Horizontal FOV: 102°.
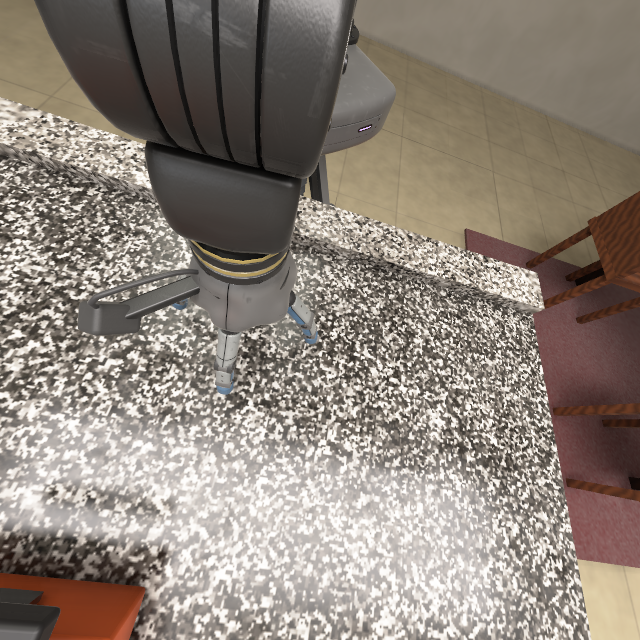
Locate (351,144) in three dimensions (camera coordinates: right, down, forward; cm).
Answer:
(5.8, -32.1, 46.9)

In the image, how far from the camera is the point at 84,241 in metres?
0.303

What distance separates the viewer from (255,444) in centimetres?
26.7

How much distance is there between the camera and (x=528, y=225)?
2.157 metres

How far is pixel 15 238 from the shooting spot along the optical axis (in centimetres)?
28.6

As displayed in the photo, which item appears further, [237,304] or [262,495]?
[262,495]

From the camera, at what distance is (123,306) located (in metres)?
0.151

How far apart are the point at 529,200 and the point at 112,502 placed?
317.1 cm

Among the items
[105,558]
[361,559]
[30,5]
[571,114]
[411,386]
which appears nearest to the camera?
[105,558]

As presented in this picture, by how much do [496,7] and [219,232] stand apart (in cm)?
405.6

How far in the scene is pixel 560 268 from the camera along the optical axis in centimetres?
200.4

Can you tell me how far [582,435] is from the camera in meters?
1.484

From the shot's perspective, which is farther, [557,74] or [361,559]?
[557,74]

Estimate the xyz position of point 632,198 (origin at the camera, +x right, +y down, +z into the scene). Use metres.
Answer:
(1.666, -0.648, 1.369)

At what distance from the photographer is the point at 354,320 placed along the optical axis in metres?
0.347

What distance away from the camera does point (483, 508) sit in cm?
29.6

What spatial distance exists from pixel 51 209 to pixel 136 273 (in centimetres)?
13.1

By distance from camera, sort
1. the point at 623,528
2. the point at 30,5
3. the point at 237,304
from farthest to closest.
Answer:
the point at 30,5, the point at 623,528, the point at 237,304

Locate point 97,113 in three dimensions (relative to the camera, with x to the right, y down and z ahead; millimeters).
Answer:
(-1353, -1256, 1561)

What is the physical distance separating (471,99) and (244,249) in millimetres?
3895

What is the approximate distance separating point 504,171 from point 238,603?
3.236 m

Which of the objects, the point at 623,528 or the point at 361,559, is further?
the point at 623,528

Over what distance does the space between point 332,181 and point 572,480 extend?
2.235 metres
